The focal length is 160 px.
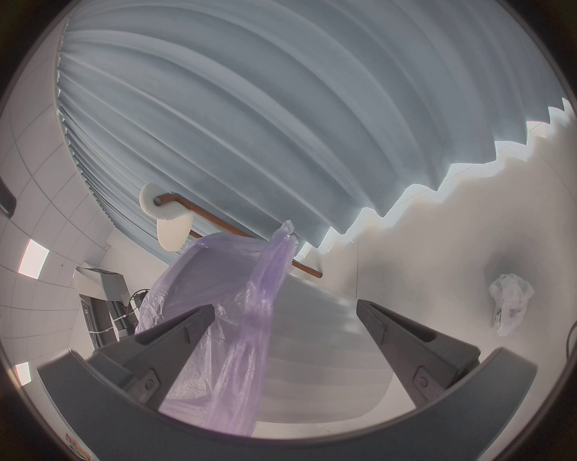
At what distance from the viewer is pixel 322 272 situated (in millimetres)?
696

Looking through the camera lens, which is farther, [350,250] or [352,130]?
[350,250]

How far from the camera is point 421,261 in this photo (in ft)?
1.171

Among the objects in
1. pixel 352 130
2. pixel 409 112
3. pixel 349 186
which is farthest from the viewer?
pixel 349 186

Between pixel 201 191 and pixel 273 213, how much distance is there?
0.391 m

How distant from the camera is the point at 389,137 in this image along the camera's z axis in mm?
370

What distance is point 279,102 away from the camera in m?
0.327

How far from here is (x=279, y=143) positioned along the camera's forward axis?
0.484m

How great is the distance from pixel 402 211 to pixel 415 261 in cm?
20.8

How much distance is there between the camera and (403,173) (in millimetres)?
454

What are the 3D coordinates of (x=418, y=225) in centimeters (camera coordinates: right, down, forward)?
(42.8, -2.1, 41.7)

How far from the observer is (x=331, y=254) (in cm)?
71.1

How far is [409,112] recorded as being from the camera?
0.877ft

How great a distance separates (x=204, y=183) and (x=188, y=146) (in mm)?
206

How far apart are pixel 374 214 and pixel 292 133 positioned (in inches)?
17.89

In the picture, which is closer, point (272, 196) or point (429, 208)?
point (429, 208)

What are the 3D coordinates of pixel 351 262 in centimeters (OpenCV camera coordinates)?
(25.3, 12.4, 58.4)

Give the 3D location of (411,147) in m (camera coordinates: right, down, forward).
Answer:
(0.348, -0.237, 0.331)

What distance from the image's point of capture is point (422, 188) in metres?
0.456

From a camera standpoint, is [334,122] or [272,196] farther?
[272,196]

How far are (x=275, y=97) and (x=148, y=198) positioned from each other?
452mm

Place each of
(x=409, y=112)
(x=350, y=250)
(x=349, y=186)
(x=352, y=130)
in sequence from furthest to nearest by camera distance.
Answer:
(x=350, y=250), (x=349, y=186), (x=352, y=130), (x=409, y=112)

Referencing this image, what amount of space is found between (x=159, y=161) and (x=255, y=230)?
0.622 m
